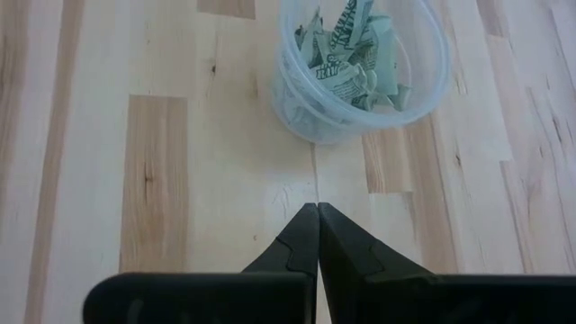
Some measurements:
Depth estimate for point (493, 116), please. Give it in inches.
Approximately 11.9 in
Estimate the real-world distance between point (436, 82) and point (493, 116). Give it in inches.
Approximately 7.2 in
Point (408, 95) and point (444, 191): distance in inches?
Approximately 5.2 in
